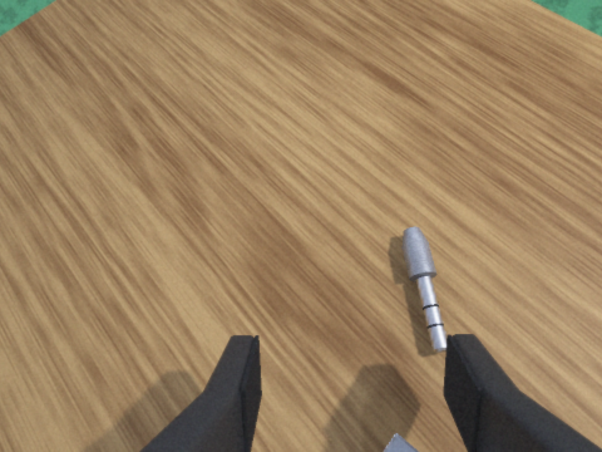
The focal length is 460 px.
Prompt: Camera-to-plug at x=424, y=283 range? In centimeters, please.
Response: 18.1 centimetres

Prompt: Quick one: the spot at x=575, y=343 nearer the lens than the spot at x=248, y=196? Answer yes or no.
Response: yes

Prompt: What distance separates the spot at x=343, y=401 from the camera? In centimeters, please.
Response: 17.5 centimetres

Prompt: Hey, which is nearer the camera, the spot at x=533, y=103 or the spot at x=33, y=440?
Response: the spot at x=33, y=440

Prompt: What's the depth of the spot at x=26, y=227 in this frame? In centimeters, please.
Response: 23.4 centimetres

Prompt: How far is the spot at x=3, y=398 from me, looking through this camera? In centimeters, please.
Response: 19.7 centimetres

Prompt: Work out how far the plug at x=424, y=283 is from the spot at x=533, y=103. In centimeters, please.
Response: 11.0 centimetres

